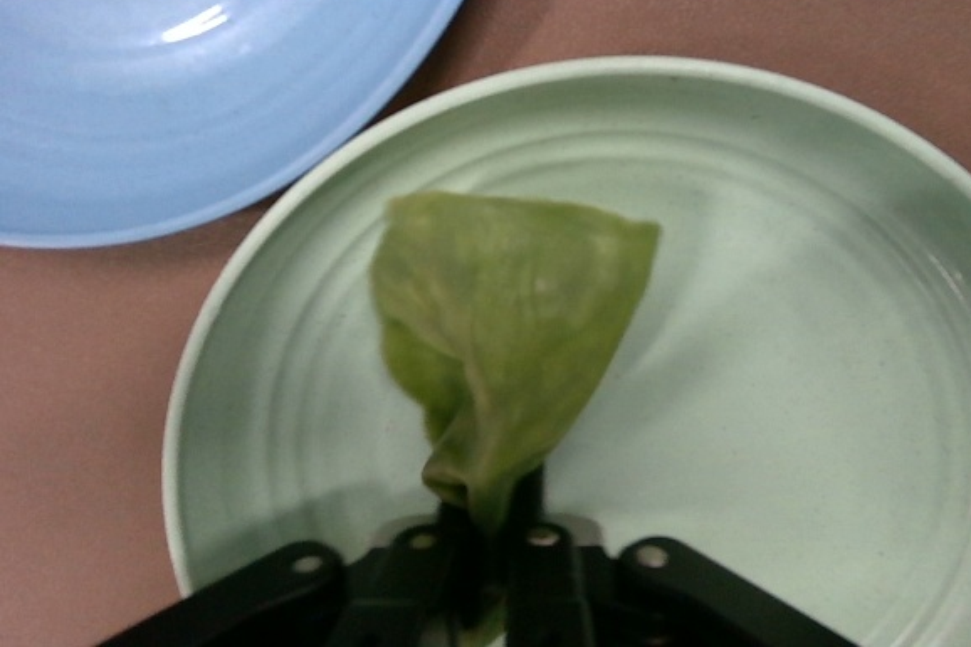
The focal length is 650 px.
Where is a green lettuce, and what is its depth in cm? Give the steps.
Location: (503, 318)
Endpoints: (447, 502), (529, 200)
Size in the image = √((529 − 447)² + (502 − 200)²) = 313 px
True size ≈ 6.5 cm
Depth = focal length × true size ÷ size in the image = 650 × 6.5 ÷ 313 = 13.5 cm
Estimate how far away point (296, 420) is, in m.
0.145
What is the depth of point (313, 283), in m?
0.134
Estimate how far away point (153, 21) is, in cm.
13.9
